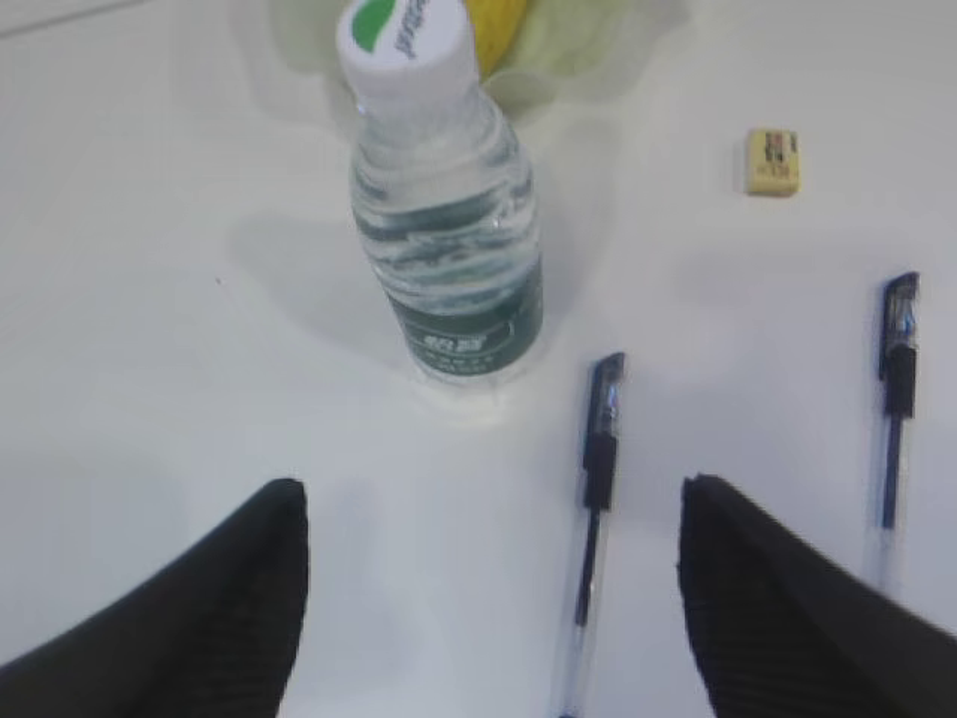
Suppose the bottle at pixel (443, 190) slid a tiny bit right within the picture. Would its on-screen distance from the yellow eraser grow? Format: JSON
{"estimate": "no"}
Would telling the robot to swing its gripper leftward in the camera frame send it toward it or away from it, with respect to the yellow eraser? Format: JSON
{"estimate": "away from it"}
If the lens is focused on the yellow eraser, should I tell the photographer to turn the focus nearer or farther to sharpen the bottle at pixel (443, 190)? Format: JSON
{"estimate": "nearer"}
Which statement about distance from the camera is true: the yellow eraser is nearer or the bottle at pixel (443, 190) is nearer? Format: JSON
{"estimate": "the bottle is nearer"}
